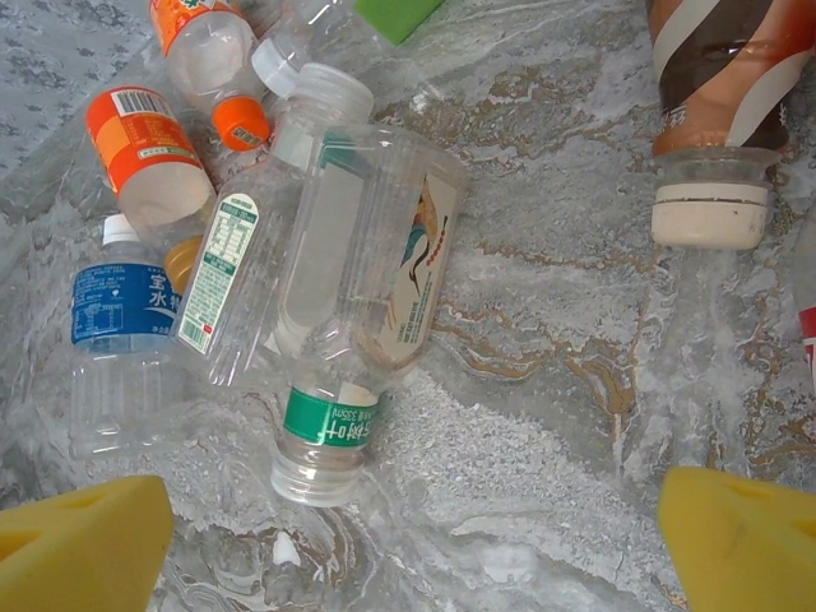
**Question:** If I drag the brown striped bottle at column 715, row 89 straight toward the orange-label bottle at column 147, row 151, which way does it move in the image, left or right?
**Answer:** Left.

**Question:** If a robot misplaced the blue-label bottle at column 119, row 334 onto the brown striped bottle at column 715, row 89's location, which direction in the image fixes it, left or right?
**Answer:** Left.

